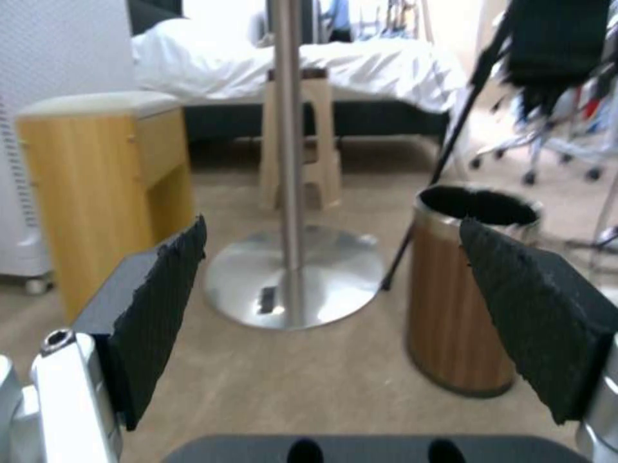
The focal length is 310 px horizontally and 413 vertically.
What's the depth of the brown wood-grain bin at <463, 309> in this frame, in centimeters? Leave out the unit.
52.2
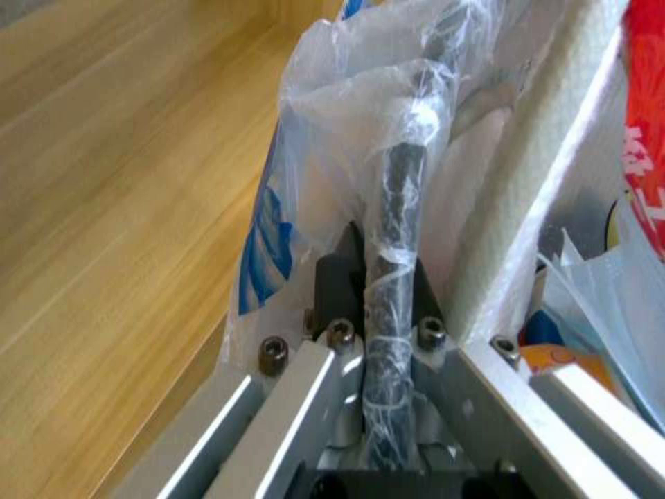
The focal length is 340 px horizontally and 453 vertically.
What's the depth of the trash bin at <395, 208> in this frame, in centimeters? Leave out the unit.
9.7
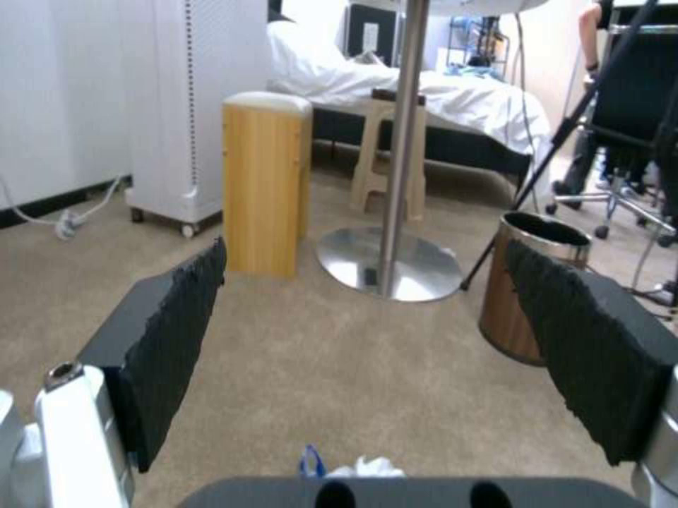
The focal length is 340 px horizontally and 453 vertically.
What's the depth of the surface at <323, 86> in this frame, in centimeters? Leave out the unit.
214.5
